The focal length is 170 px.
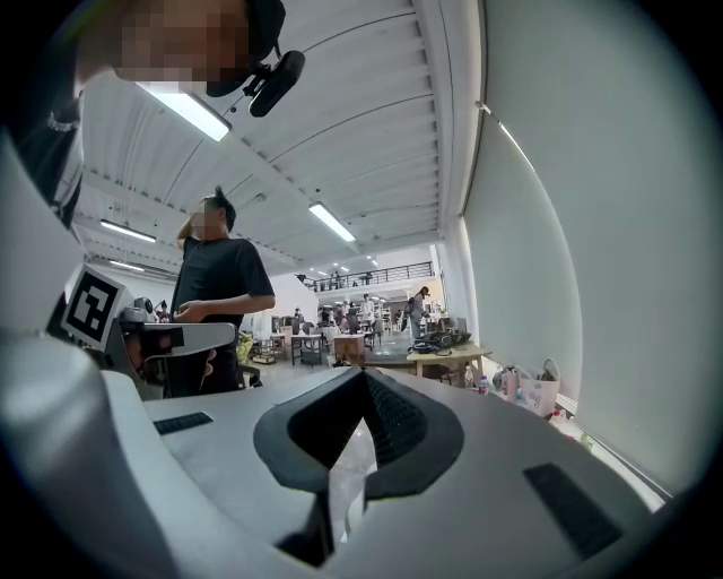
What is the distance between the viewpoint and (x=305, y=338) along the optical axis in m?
3.904

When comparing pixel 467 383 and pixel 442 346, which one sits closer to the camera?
pixel 467 383

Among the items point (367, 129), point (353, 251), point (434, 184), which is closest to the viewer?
point (367, 129)

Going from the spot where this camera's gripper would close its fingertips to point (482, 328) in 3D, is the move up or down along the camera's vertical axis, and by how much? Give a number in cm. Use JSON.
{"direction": "down", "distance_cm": 50.9}

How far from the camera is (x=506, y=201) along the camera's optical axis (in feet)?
3.249

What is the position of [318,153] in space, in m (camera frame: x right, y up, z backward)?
(-0.476, 1.365, -1.516)

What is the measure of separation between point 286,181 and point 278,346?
4360 millimetres

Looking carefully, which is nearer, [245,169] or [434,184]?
[245,169]

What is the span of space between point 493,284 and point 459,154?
1328mm

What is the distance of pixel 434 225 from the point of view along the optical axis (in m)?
3.158

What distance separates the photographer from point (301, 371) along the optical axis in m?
3.339

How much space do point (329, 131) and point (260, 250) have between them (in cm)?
300.8

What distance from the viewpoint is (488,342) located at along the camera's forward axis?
1.723 meters

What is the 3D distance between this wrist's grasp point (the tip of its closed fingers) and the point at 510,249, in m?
1.557

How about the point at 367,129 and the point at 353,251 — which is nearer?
the point at 367,129

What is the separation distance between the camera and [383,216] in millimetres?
2812

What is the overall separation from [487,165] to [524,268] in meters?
0.907

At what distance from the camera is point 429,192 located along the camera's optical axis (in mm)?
2227

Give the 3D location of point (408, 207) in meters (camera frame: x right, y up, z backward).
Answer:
(0.713, 1.227, -2.580)

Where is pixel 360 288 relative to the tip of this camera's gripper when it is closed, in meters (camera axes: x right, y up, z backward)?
(-0.076, -0.085, -4.992)

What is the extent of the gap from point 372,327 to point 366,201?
306.6 centimetres

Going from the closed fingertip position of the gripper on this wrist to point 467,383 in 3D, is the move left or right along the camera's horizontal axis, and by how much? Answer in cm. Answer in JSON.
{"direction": "right", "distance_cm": 83.7}

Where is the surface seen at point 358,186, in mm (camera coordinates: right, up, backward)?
(-66, 1277, -2066)

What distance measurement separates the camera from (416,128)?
1274 millimetres

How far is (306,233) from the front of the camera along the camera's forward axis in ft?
10.460

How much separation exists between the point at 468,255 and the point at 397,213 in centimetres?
130.8

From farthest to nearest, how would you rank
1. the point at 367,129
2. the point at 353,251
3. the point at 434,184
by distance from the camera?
the point at 353,251
the point at 434,184
the point at 367,129
